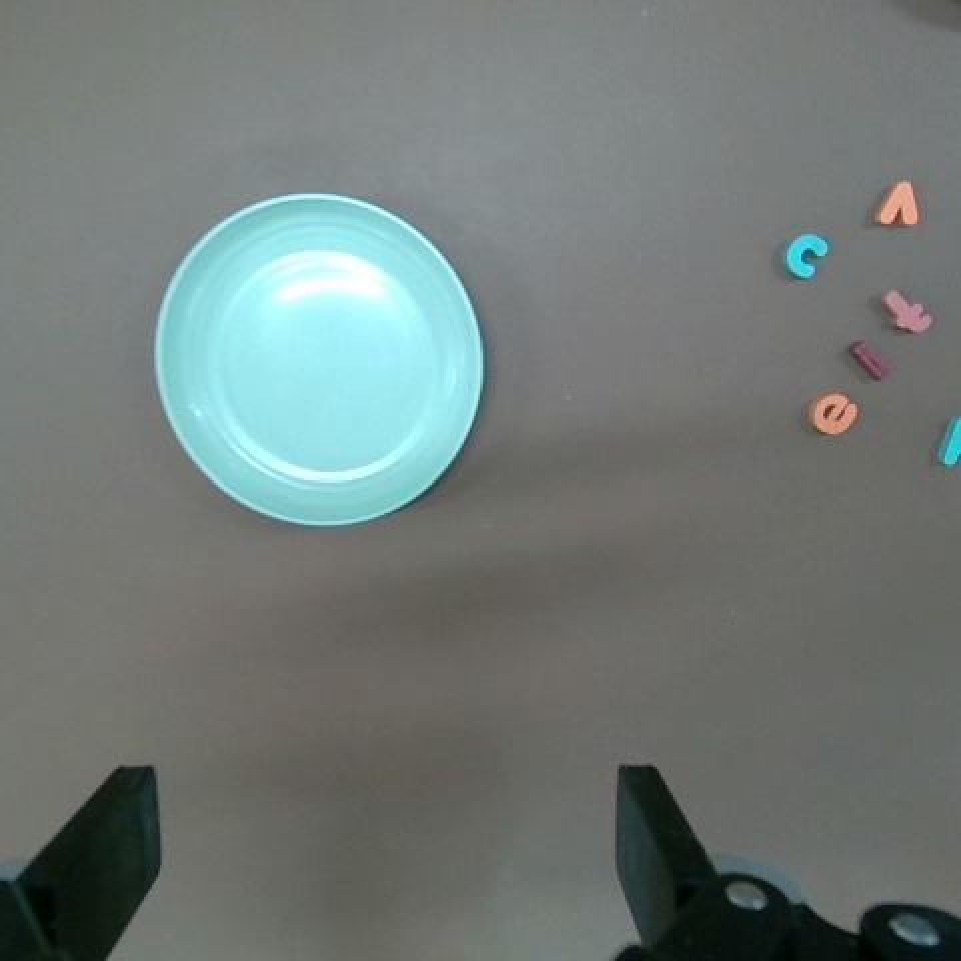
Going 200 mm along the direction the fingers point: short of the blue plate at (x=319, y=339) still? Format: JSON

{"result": true}

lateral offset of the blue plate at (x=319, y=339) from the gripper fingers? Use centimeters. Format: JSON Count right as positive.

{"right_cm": -6.4}

